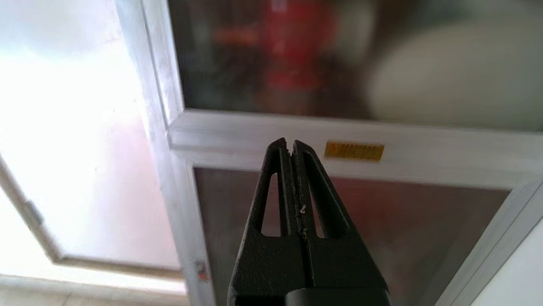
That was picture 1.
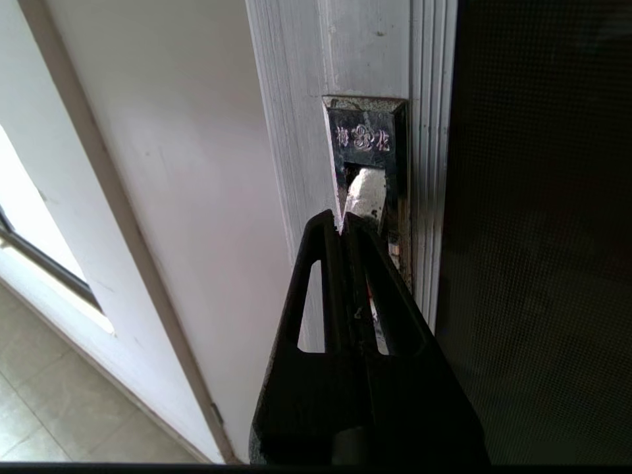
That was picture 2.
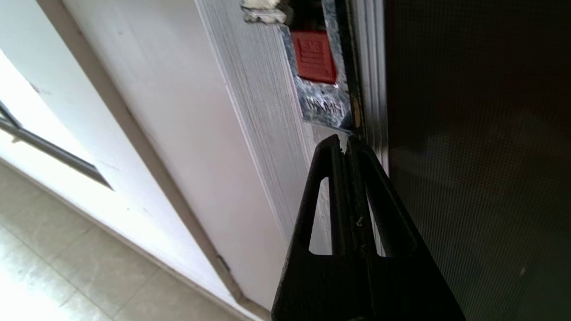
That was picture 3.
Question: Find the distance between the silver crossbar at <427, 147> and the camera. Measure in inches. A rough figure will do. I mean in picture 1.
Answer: 17 in

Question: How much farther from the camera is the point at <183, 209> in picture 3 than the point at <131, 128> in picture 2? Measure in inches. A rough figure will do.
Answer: 14 in

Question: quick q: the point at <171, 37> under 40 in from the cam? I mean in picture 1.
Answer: Yes

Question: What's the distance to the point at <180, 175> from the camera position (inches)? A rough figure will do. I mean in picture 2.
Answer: 24 in

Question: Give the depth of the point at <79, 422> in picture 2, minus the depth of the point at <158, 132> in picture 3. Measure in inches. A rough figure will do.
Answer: 34 in

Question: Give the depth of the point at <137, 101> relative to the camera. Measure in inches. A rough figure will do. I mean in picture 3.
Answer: 29 in

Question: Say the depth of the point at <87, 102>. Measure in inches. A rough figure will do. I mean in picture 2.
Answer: 27 in

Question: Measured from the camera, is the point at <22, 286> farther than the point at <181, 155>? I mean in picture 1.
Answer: Yes

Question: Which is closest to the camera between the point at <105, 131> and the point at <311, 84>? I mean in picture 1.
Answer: The point at <311, 84>

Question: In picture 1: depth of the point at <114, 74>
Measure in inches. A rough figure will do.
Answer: 26 in

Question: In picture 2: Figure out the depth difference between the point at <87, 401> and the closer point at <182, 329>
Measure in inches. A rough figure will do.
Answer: 30 in

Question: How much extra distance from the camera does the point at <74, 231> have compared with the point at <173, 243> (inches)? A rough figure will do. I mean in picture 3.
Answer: 30 in

